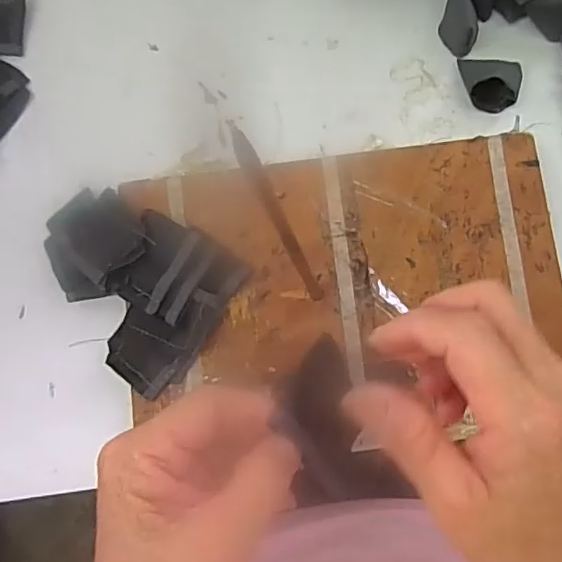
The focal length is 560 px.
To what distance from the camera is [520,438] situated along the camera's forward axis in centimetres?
16.9

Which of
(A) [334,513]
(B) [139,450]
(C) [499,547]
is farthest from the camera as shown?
(A) [334,513]

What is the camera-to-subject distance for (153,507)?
0.200 meters

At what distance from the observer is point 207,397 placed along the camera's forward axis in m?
0.228

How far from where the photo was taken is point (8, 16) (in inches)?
16.05

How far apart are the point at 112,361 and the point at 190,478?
16.2cm

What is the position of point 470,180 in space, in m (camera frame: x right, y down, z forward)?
(0.123, -0.065, 0.348)

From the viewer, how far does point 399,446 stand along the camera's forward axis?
0.626ft

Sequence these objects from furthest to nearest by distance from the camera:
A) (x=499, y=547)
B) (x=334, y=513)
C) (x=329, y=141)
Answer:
1. (x=329, y=141)
2. (x=334, y=513)
3. (x=499, y=547)

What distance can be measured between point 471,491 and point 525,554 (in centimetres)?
2.7

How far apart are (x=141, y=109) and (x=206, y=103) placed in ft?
0.147

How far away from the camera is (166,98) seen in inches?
15.58

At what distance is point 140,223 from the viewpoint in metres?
0.358

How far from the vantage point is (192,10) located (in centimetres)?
40.6

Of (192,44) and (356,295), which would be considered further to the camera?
(192,44)

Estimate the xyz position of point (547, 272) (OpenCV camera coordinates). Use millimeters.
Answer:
(167, -6, 335)

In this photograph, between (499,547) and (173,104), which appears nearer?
(499,547)

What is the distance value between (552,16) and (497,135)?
93 mm

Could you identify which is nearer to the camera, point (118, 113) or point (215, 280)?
point (215, 280)

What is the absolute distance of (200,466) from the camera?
0.214 m

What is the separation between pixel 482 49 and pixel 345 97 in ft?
0.336

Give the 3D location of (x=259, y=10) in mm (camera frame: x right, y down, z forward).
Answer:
(-14, -195, 398)

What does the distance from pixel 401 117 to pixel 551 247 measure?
131mm
